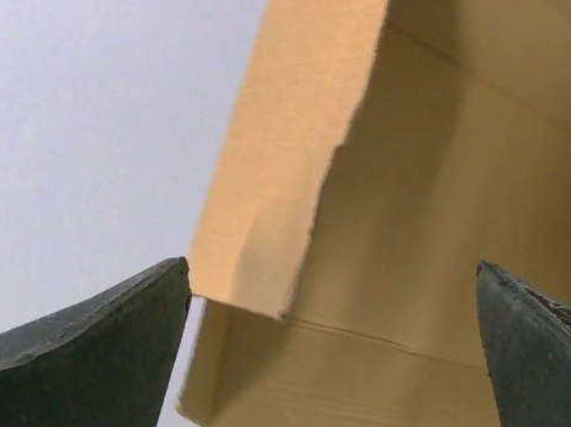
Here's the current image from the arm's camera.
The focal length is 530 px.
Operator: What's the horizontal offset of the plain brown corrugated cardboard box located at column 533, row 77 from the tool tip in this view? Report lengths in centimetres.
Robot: right 12.3
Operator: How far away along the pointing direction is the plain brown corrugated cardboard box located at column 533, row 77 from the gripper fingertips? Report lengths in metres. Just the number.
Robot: 0.203
